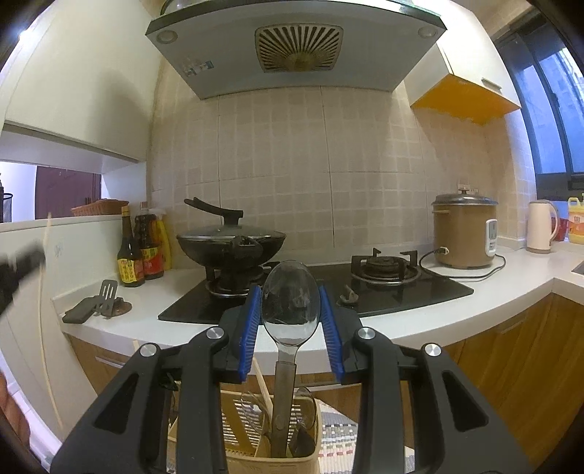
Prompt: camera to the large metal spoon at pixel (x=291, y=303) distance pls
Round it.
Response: 11 centimeters.

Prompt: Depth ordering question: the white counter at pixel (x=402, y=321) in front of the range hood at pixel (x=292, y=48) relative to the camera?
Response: yes

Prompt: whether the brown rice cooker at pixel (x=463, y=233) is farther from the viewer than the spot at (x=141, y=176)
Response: no

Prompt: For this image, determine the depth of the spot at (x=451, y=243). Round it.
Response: Somewhere near 61 centimeters.

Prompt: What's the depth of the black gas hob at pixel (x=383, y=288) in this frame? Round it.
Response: 51 centimeters.

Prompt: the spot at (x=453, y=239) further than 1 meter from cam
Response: no

